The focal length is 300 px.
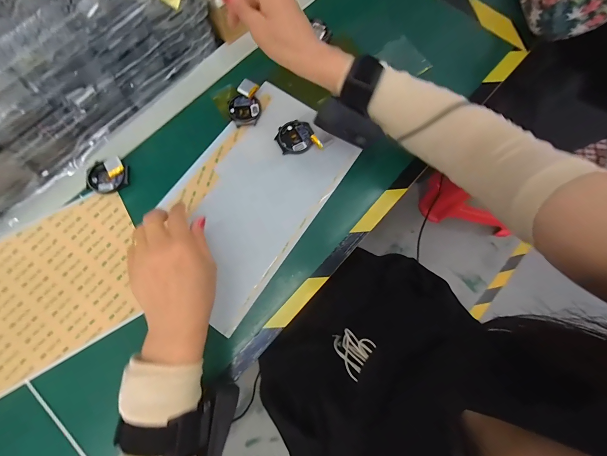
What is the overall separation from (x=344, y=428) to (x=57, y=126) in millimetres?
497

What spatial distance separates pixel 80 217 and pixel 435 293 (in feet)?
1.67

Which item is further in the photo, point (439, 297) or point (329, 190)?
point (439, 297)

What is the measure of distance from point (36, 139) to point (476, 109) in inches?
18.80

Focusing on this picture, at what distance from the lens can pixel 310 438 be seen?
1.363 ft

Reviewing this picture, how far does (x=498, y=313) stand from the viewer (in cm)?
109.0

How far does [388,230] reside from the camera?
1.12m

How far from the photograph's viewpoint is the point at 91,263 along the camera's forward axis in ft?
1.17

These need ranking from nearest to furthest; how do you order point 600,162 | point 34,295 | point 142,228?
point 142,228
point 34,295
point 600,162

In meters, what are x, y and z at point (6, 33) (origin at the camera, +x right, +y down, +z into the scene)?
(-0.306, -0.201, 0.314)

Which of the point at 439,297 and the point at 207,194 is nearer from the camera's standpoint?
the point at 207,194

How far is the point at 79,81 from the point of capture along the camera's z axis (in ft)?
1.12

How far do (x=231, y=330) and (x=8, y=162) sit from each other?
30.4 centimetres

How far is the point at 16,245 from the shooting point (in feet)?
1.19

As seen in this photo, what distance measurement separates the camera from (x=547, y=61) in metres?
0.58

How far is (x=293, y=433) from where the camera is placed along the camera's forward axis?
0.44 metres

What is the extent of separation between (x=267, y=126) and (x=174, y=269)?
0.752ft

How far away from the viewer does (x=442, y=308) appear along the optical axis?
44.6 centimetres

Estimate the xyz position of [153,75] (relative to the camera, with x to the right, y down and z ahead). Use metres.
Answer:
(-0.199, -0.202, 0.402)

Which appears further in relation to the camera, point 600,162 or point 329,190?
point 600,162

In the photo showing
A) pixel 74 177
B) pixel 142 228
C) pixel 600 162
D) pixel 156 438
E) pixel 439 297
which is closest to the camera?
pixel 156 438

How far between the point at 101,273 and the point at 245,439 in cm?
85.7

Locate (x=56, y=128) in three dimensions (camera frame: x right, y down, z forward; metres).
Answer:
(-0.281, -0.113, 0.347)
